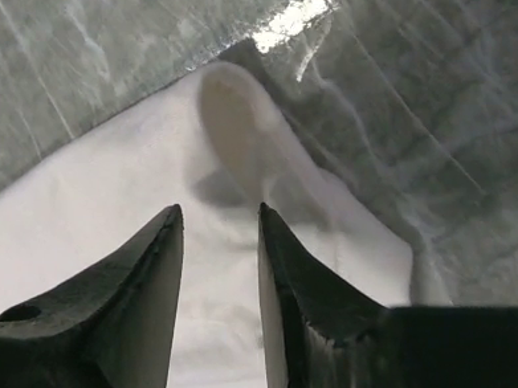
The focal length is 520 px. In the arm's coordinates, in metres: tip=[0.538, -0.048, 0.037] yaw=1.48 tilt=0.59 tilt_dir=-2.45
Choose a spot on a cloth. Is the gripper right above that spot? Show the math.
Cloth: at (207, 145)
Spot straight below the gripper: (237, 199)
Offset right in the picture: about -0.010 m
Offset up in the picture: about 0.016 m
Picture right, in the arm's axes = (cos(yaw), sin(yaw)) = (cos(1.48), sin(1.48)) = (0.091, 0.996)
Picture up, in the arm's axes = (-sin(yaw), cos(yaw)) = (-0.996, 0.091)
Move = offset right * picture right + offset up * picture up = -0.010 * (0.091, 0.996) + 0.016 * (-0.996, 0.091) = (-0.017, -0.009) m
Target = tip + move = (0.538, -0.048) + (-0.017, -0.009) = (0.521, -0.057) m
Length of the move = sqrt((-0.017)^2 + (-0.009)^2) = 0.019 m
Lined up (within 0.02 m)? 0.019 < 0.02, so yes
